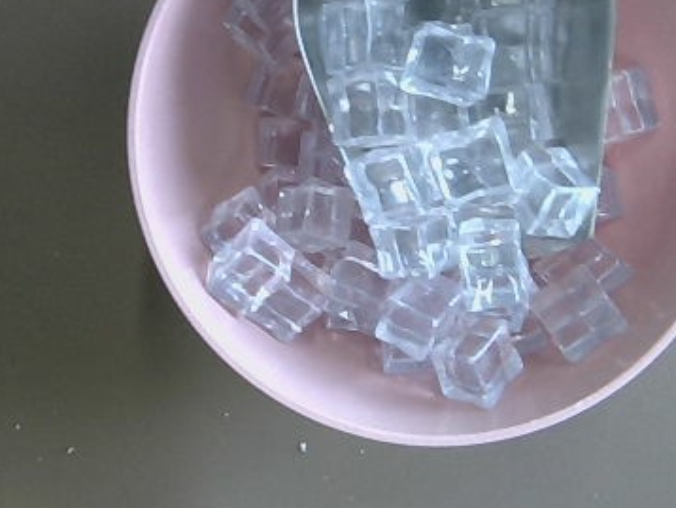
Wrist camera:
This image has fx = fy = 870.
Query: I'd like the distance from the camera to the surface at <318, 31>.
Result: ~280 mm
Query: How far apart, point to point, are the surface at <144, 442> and the pink ice bowl located at <669, 34>?
Result: ~261 mm
Query: depth from camera for the pink ice bowl located at <669, 34>
Result: ~306 mm
Query: Range to the surface at <144, 442>?
Result: ~374 mm
Query: Compare the depth of the surface at <170, 119> and the surface at <665, 395>; which is closer to the camera?
Result: The surface at <170, 119>
